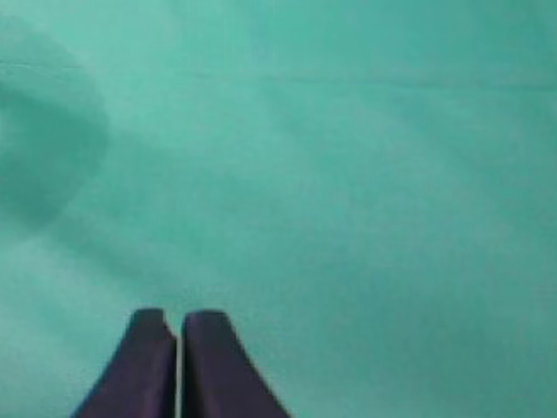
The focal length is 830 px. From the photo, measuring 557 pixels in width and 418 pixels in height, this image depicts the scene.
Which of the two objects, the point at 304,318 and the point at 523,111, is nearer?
the point at 304,318

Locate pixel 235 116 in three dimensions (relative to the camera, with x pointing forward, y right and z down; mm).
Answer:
(355, -18, -39)

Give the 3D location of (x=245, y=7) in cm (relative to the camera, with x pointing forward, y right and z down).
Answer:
(41.7, -1.6, -10.2)

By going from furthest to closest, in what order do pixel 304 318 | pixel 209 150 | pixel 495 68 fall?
pixel 495 68 → pixel 209 150 → pixel 304 318

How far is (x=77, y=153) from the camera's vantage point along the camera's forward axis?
331mm

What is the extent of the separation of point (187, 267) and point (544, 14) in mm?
241

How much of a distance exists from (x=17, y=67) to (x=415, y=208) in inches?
7.37

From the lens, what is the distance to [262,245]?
305mm

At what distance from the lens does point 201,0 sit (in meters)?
0.420

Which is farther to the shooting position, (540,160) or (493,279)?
(540,160)

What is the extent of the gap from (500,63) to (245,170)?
141 millimetres

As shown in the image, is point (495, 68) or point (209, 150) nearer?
point (209, 150)

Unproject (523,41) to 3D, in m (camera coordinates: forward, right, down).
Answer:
(0.409, 0.116, -0.080)

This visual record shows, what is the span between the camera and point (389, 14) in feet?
1.381

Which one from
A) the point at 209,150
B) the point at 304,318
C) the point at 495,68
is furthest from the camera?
the point at 495,68

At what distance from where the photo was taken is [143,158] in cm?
33.2

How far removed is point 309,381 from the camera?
26.8 centimetres

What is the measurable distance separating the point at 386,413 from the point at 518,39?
22.0cm

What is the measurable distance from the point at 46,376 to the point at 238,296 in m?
0.068

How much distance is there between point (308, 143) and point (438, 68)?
0.083 metres

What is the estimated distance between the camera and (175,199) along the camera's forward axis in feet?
1.041

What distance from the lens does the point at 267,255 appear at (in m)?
0.302

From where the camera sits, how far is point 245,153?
0.339 meters
